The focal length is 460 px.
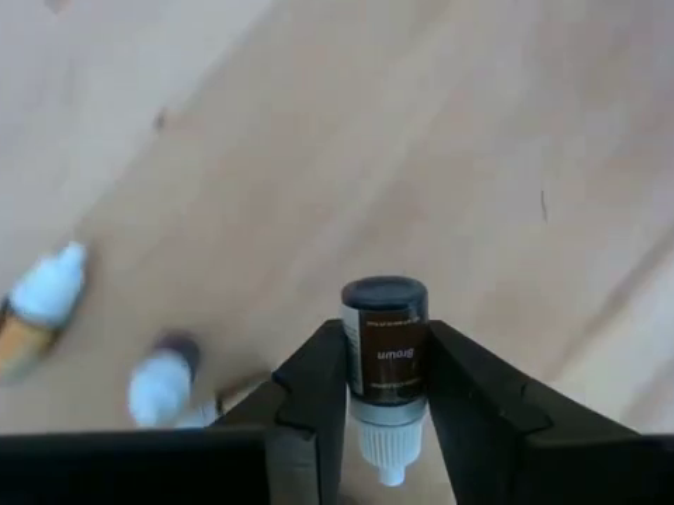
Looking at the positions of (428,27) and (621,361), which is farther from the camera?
(621,361)

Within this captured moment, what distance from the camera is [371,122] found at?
162mm

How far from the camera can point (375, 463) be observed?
0.10 metres

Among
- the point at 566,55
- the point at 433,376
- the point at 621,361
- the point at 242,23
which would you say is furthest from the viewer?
the point at 621,361

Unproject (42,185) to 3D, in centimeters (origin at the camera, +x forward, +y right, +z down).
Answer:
(14.7, -9.5, -2.1)

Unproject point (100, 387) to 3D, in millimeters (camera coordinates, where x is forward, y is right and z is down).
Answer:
(159, -83, 48)

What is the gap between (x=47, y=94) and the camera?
0.14 meters

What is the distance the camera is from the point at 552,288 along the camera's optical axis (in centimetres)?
18.5

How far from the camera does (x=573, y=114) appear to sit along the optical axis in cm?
17.5

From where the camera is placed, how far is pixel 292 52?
0.15 m

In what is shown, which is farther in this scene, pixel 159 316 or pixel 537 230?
pixel 537 230

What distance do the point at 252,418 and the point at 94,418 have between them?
0.13m

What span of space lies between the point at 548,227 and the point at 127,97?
0.16m

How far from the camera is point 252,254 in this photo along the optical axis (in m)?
0.16

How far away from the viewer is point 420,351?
0.300 feet

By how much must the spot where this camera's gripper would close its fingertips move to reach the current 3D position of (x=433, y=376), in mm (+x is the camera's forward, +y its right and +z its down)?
(-15, 9, 6)

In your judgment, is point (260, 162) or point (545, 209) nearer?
point (260, 162)

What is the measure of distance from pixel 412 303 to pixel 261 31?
0.11 m

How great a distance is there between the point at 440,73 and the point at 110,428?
174mm

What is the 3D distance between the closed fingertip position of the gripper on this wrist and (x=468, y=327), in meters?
0.08

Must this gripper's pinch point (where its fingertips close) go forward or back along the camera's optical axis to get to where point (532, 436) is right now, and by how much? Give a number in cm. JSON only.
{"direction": "back", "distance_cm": 5.2}

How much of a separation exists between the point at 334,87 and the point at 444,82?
0.04m

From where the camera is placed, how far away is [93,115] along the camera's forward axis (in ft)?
0.48

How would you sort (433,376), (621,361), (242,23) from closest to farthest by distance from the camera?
(433,376) < (242,23) < (621,361)

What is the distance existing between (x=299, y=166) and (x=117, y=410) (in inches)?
4.27

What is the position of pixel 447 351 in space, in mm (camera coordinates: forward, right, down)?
(86, 21, 19)

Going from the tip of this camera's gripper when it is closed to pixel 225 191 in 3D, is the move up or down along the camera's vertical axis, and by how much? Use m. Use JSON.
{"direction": "up", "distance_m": 0.041}
